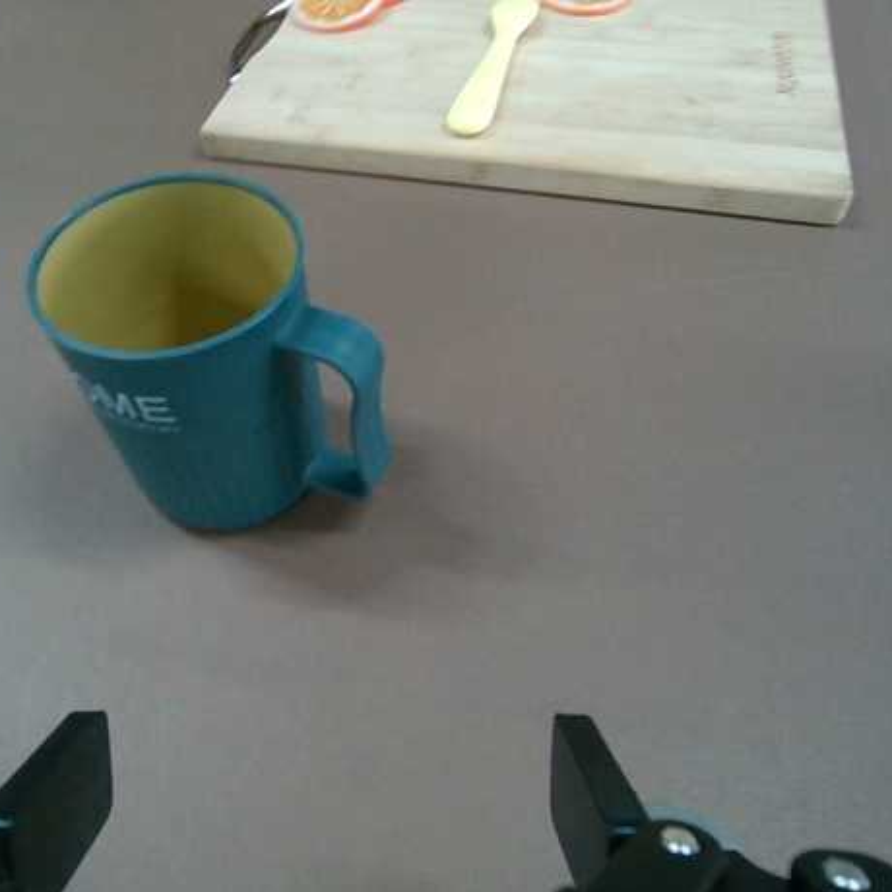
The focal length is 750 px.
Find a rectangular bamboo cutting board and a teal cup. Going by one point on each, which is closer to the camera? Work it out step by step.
Rectangular bamboo cutting board: at (685, 105), depth ≈ 39.4 cm
Teal cup: at (167, 291), depth ≈ 27.4 cm
Compare the depths: 27.4 < 39.4
Closer to the camera: teal cup
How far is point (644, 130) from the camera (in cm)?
38.4
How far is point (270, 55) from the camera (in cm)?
44.9
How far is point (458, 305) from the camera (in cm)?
34.1
